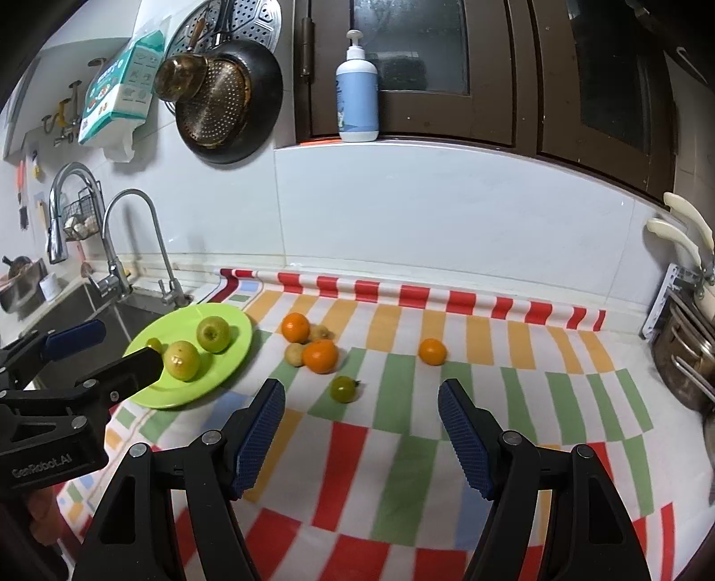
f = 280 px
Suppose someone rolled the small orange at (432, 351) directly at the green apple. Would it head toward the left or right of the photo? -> Left.
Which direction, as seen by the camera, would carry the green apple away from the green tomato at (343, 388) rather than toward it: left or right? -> Left.
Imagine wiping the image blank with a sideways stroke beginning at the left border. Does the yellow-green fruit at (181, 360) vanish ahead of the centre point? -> Yes.
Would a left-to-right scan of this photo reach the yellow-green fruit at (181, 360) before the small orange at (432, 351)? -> Yes.
